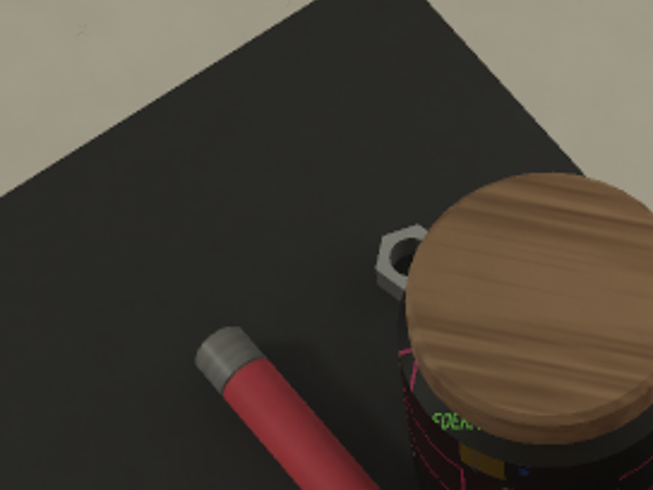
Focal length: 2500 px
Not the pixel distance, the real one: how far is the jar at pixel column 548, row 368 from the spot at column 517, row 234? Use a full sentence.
Measured point to point, the jar at pixel column 548, row 368 and the spot at column 517, row 234 are 0.039 m apart.
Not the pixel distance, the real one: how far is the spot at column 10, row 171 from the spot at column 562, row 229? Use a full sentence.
Measured point to point, the spot at column 10, row 171 and the spot at column 562, row 229 are 0.520 m apart.
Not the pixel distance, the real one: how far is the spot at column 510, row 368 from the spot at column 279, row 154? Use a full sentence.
Measured point to point, the spot at column 510, row 368 and the spot at column 279, row 154 are 0.170 m apart.
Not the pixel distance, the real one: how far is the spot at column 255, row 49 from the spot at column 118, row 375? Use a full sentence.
Measured point to point, the spot at column 255, row 49 and the spot at column 118, row 375 are 0.118 m apart.
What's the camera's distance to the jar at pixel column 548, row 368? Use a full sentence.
The jar at pixel column 548, row 368 lies at roughly 0.617 m from the camera.
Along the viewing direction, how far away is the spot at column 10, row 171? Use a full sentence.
The estimated depth of the spot at column 10, row 171 from the camera is 1.115 m.
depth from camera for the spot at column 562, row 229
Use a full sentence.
From the lens, the spot at column 562, row 229 is about 0.636 m away.
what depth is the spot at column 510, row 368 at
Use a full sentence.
By my estimate, the spot at column 510, row 368 is 0.618 m from the camera.
